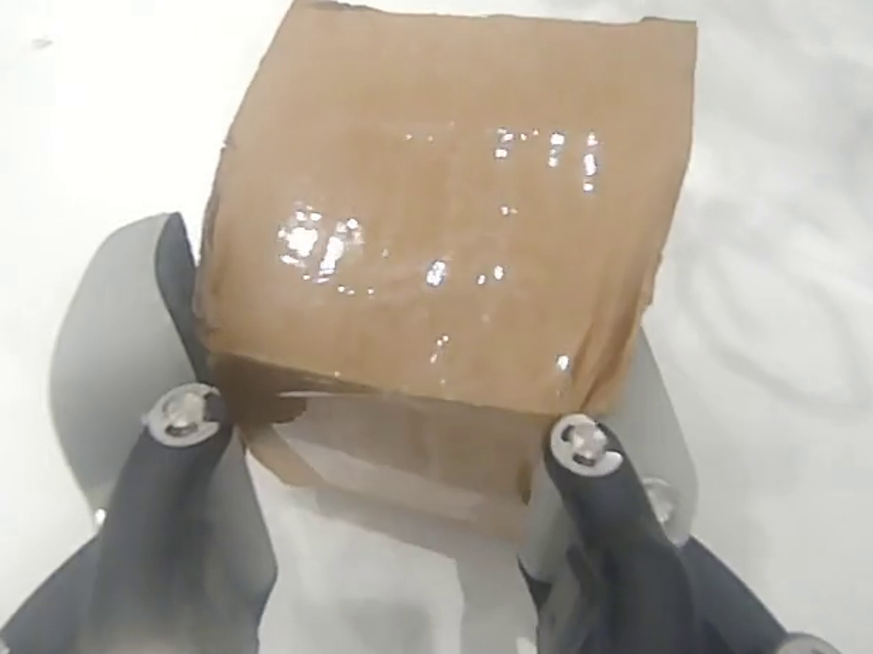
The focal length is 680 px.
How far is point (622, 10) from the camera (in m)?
0.261
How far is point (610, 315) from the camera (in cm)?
10.3
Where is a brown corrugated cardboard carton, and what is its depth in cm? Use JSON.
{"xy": [408, 351], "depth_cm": 10.6}
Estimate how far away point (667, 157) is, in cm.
11.2
